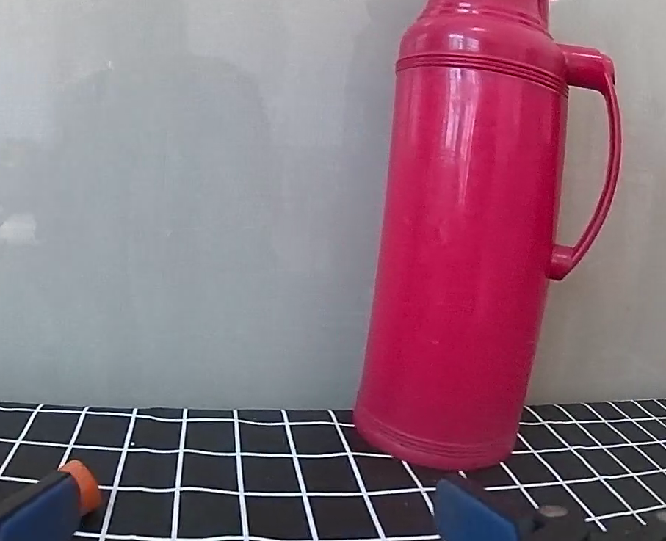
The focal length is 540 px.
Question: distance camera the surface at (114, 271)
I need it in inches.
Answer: Looks like 16.2 in.

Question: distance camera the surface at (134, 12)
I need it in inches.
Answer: Looks like 14.9 in.

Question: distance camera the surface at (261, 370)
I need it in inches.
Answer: Looks like 17.7 in.

